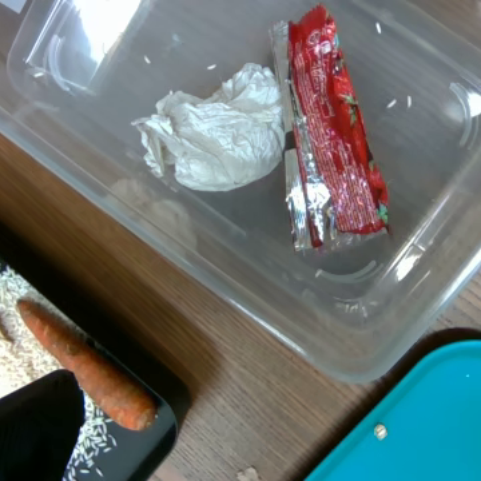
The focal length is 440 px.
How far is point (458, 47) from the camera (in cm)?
27.4
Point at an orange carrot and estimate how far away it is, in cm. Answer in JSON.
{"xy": [120, 398], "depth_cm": 28.9}
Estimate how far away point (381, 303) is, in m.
0.288
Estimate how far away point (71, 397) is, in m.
0.092
